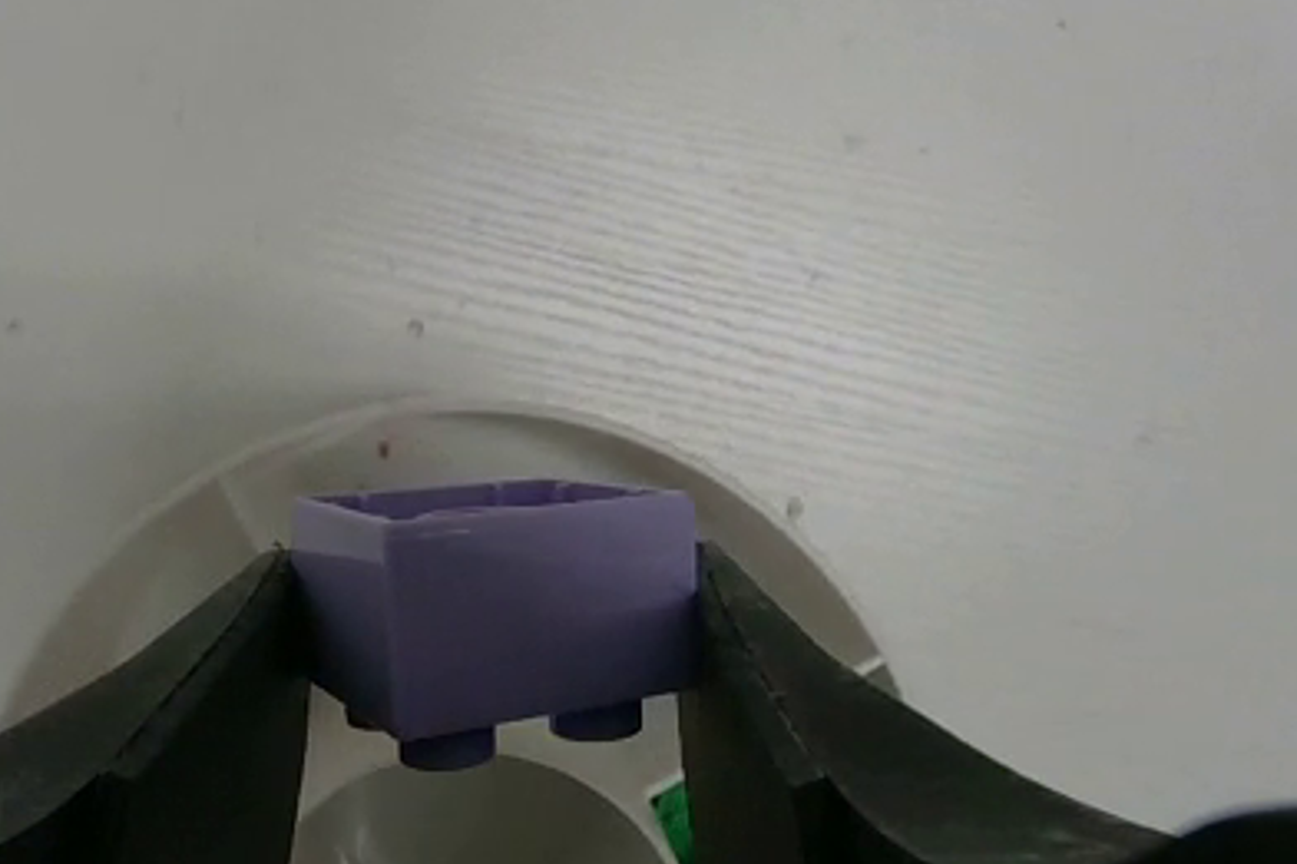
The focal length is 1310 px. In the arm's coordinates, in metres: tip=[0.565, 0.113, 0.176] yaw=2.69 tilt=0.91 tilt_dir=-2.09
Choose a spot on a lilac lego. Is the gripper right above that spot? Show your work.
Lilac lego: pixel (481, 610)
Where the gripper would land: (497, 575)
Gap right in the picture ≈ -0.003 m
Gap up in the picture ≈ 0.000 m
Picture right, in the arm's axes = (cos(yaw), sin(yaw)) = (cos(2.69), sin(2.69)) = (-0.900, 0.436)
Picture up, in the arm's axes = (-sin(yaw), cos(yaw)) = (-0.436, -0.900)
Move = gap right × picture right + gap up × picture up = -0.003 × (-0.900, 0.436) + 0.000 × (-0.436, -0.900) = (0.003, -0.001) m
New position = tip + move = (0.565, 0.113) + (0.003, -0.001) = (0.568, 0.112) m
Distance to move = √(0.003² + (-0.001)²) = 0.003 m
Lined up (within 0.02 m)? 0.003 < 0.02, so yes
